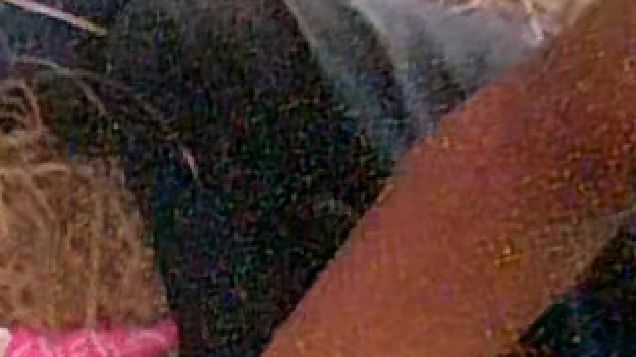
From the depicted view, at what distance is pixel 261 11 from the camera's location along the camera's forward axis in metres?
0.672

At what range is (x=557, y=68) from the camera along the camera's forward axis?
0.526 metres

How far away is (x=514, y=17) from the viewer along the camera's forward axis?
78.7cm

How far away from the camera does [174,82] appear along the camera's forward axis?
0.682 m

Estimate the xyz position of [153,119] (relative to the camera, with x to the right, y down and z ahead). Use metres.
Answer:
(-0.095, -0.035, 0.688)

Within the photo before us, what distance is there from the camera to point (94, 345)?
65.6 centimetres

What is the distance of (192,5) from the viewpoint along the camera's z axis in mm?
667

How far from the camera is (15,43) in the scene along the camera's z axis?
678 mm

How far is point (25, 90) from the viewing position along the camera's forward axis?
2.255 feet

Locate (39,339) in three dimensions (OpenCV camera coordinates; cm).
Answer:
(-15.5, 9.0, 65.0)

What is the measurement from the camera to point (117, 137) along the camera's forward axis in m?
0.693
